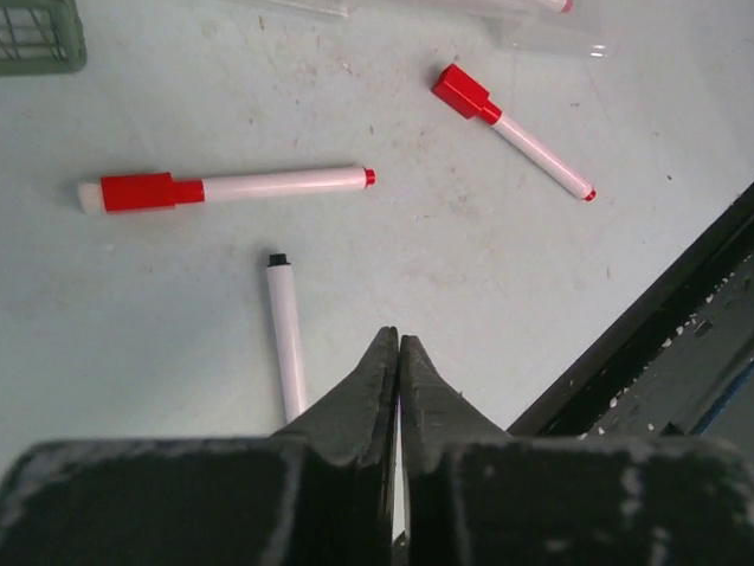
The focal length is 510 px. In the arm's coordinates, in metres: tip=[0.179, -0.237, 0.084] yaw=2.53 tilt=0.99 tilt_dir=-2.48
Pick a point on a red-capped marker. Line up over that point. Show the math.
Red-capped marker: at (457, 89)
Spot straight below the gripper: (325, 332)
Gap right in the picture ≈ 0.059 m
Gap up in the picture ≈ 0.112 m
Picture right, in the arm's axes = (cos(yaw), sin(yaw)) = (cos(2.53), sin(2.53)) = (-0.819, 0.574)
Picture up, in the arm's axes = (-sin(yaw), cos(yaw)) = (-0.574, -0.819)
Move = gap right × picture right + gap up × picture up = 0.059 × (-0.819, 0.574) + 0.112 × (-0.574, -0.819) = (-0.113, -0.058) m
Target = tip + move = (0.179, -0.237) + (-0.113, -0.058) = (0.066, -0.295) m
Length of the move = √((-0.113)² + (-0.058)²) = 0.127 m
Lined up before moving (within 0.02 m)? 0.127 ≥ 0.02, so no
